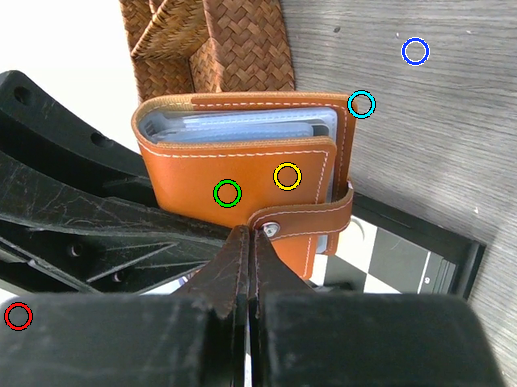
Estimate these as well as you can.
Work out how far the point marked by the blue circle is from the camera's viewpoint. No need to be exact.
219 millimeters
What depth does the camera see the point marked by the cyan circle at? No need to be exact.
259 millimeters
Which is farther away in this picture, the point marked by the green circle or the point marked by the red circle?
the point marked by the green circle
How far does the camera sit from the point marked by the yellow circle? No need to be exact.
127 millimeters
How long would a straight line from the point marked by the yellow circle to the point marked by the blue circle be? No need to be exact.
153 millimeters
